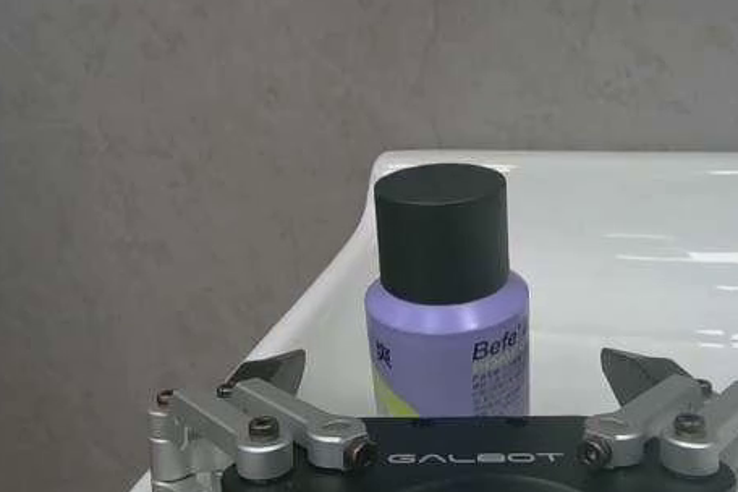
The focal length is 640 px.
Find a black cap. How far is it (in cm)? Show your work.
Location: (442, 230)
Edges: (377, 236), (507, 231)
Span in the image = √((507 - 377)² + (236 - 231)²) = 130 px
Real span ≈ 3.2 cm
Distance = focal length · real span / span in the image = 640 · 3.2 / 130 = 15.8 cm
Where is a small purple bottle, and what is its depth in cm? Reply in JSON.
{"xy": [445, 305], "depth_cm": 15.2}
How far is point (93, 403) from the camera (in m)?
0.53
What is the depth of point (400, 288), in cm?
15.5
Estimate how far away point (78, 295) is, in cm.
48.2
